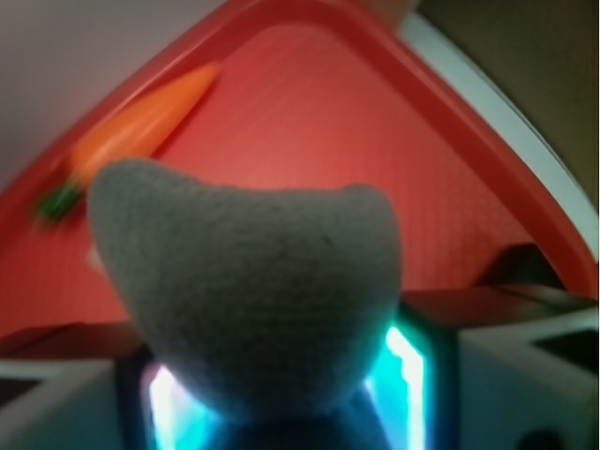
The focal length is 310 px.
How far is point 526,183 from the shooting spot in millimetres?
175

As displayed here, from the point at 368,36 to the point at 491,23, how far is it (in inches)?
2.92

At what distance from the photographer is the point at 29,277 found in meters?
0.175

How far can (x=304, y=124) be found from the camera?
0.190 meters

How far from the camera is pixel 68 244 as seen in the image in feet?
0.584

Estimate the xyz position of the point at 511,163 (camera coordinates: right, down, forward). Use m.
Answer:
(0.134, -0.039, 0.175)

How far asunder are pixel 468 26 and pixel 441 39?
0.020 metres

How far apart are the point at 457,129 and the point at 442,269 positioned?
0.086 metres

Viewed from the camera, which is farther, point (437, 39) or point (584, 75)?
point (437, 39)

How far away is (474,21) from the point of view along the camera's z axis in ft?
0.579

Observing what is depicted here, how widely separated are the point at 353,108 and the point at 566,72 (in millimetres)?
125

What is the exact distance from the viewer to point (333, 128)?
0.191m

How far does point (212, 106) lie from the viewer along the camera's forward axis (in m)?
0.188

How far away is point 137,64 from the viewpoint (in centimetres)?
17.4

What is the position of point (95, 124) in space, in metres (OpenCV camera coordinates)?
(-0.109, -0.060, 0.171)

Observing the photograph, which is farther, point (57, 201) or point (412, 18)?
point (412, 18)
